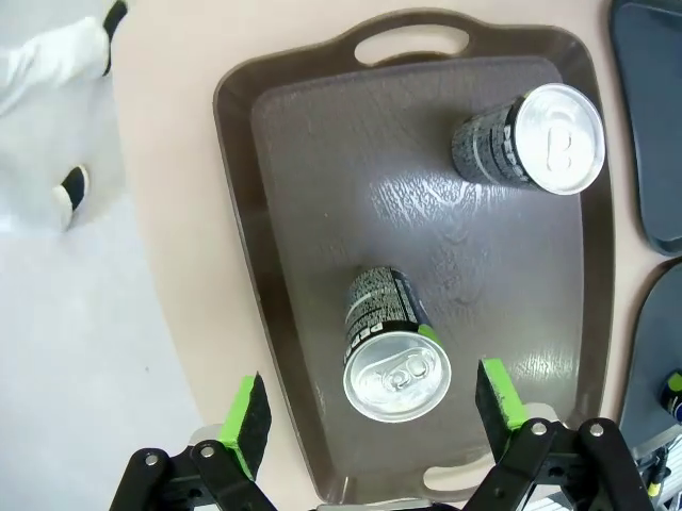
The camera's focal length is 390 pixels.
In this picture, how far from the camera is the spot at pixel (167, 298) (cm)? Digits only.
29.3
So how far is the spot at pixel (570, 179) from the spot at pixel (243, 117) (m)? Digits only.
0.211
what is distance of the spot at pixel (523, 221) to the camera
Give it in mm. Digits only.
278
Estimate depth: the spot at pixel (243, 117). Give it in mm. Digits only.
254
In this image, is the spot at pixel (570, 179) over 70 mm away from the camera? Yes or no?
yes
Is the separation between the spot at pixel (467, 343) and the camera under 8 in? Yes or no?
no
